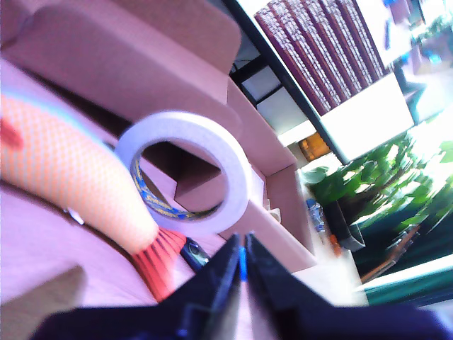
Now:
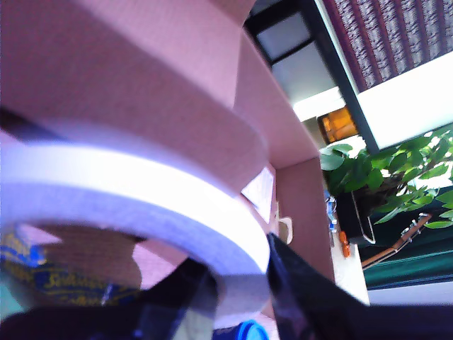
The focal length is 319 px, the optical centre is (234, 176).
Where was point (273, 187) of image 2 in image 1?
[264, 188]
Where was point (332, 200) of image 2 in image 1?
[318, 205]
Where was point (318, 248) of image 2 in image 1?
[300, 225]
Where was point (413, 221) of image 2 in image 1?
[404, 232]
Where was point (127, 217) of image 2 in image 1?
[186, 131]
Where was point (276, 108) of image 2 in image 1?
[258, 128]
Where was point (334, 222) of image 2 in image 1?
[321, 223]
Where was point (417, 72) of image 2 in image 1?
[361, 96]
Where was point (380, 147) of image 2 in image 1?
[349, 158]
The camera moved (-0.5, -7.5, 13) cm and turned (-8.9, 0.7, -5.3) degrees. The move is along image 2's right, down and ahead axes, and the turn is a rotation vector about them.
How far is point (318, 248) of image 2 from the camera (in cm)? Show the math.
Match in image 1: (300, 225)
Lens distortion: small
Without the rotation = (300, 225) rotated by (8.9, -0.7, 5.3) degrees = (293, 181)
Disparity in y = 181 - 248 = -67 px
Pixels from centre = 181 - 176 = 5 px
Depth = (focal length * move down - pixels from centre * move ahead) / disparity = (319 * (-7.5) - 5 * 13) / (-67) = (-2392.5 - 65) / (-67) = -2457.5 / (-67) = 36.7 cm
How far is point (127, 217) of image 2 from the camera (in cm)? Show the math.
Match in image 1: (186, 131)
Lens distortion: small
Without the rotation = (186, 131) rotated by (8.9, -0.7, 5.3) degrees = (187, 74)
Disparity in y = 74 - 217 = -143 px
Pixels from centre = 74 - 176 = -102 px
Depth = (focal length * move down - pixels from centre * move ahead) / disparity = (319 * (-7.5) - (-102) * 13) / (-143) = (-2392.5 - (-1326)) / (-143) = -1066.5 / (-143) = 7.5 cm
